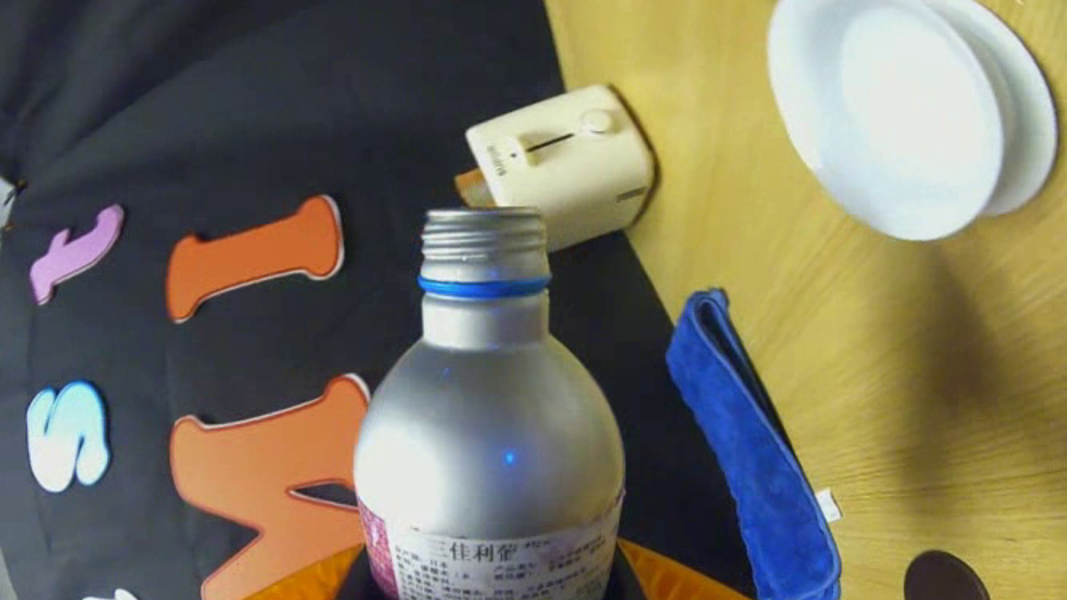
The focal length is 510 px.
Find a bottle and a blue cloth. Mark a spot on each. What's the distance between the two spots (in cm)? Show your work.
Bottle: pixel (490, 436), depth ≈ 9.2 cm
Blue cloth: pixel (795, 564), depth ≈ 34.9 cm
Offset across the image ≈ 33.9 cm
Depth offset = 34.9 - 9.2 = 25.7 cm
Straight-line distance = sqrt(offset across the image^2 + depth offset^2) = sqrt(33.9^2 + 25.7^2) = 42.5 cm
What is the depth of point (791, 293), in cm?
30.4
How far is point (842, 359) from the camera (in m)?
0.26
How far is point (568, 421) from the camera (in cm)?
9.7
